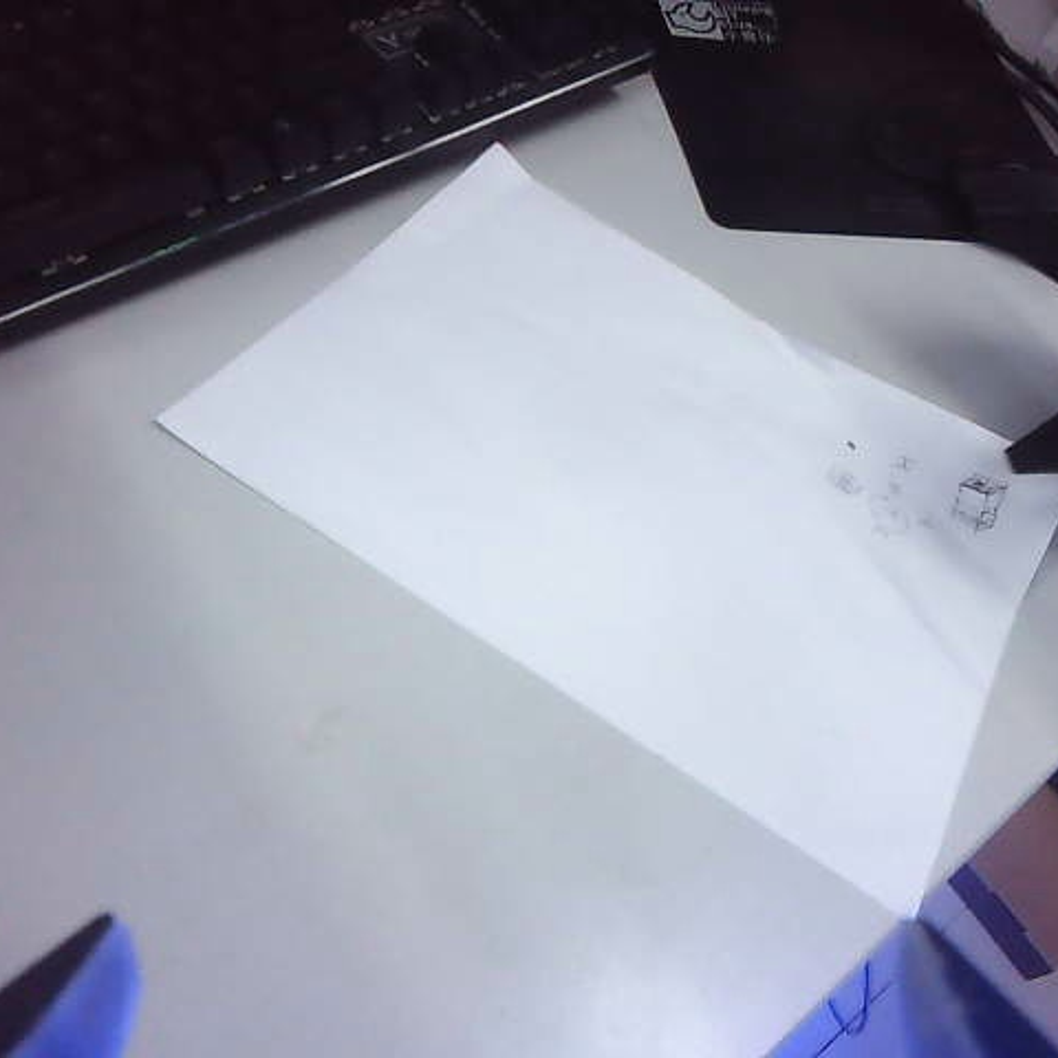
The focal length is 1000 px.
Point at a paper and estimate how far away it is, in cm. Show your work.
Position in the image: (768, 560)
Endpoints: (345, 278), (983, 696)
Size in the image = √((983 − 345)² + (696 − 278)²) = 763 px
Real size ≈ 29.2 cm
Depth = focal length × real size / size in the image = 1000 × 29.2 / 763 = 38.3 cm
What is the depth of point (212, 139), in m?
0.365
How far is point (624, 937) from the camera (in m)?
0.288
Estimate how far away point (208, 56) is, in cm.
38.1
